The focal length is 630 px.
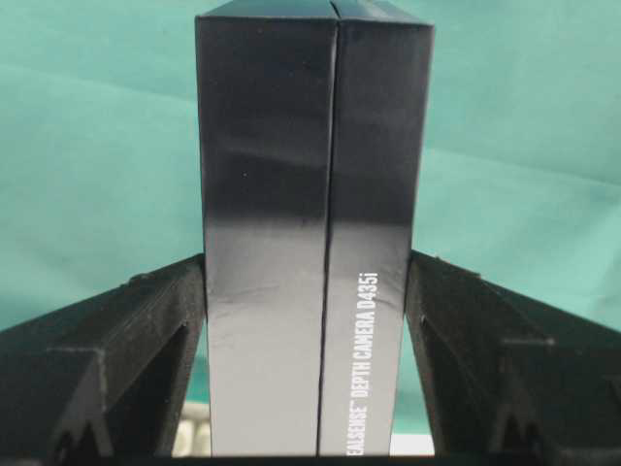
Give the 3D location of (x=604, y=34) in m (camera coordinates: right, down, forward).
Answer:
(0.200, -0.140, 0.423)

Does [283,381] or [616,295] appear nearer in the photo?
[283,381]

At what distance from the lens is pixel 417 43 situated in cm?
12.9

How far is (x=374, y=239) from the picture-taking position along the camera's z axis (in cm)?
14.8

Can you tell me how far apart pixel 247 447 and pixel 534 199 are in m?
0.352

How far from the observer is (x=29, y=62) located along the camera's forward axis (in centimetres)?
43.0

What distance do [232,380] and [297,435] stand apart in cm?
2.5

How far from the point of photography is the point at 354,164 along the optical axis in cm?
14.0

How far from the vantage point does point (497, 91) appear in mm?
436

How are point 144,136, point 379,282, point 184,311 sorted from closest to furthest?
point 184,311
point 379,282
point 144,136

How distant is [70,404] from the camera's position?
8.0 cm

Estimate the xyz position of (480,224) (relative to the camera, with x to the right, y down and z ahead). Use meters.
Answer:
(0.129, -0.013, 0.467)

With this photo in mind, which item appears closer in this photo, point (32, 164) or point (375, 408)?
point (375, 408)

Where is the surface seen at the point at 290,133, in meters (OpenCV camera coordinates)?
(-0.003, -0.023, 0.135)

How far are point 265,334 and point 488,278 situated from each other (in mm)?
354

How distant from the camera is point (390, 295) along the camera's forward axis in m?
0.155

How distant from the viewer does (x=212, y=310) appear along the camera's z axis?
0.510ft

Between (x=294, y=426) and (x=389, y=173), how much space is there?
2.96 inches

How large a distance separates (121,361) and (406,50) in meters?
0.082

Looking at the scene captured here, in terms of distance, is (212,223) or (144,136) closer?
(212,223)

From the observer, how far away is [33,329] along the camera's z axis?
0.322 feet

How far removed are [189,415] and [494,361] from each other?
0.453 metres

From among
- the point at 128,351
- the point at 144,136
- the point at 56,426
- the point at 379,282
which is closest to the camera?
the point at 56,426
